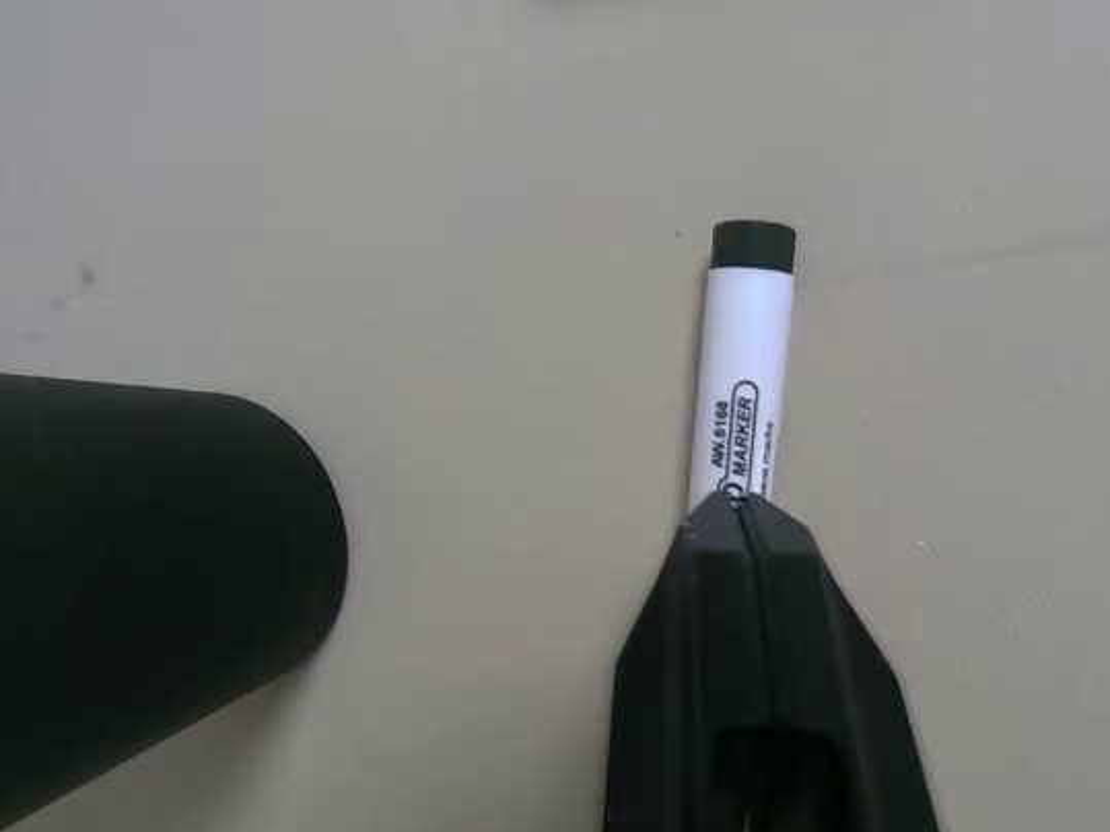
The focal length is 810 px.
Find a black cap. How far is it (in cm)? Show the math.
Pixel: (744, 244)
Edges: (712, 241), (794, 248)
Apparent size = √((794 − 712)² + (248 − 241)²) = 82 px
Physical size ≈ 1.4 cm
Distance from the camera = focal length × physical size ÷ apparent size = 810 × 1.4 ÷ 82 = 13.8 cm
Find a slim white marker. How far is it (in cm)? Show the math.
Pixel: (748, 299)
Edges: (701, 363), (785, 371)
Apparent size = √((785 − 701)² + (371 − 363)²) = 84 px
Physical size ≈ 1.4 cm
Distance from the camera = focal length × physical size ÷ apparent size = 810 × 1.4 ÷ 84 = 13.5 cm
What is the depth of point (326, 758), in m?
0.173
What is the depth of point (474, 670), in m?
0.163
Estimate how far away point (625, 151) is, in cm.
14.8
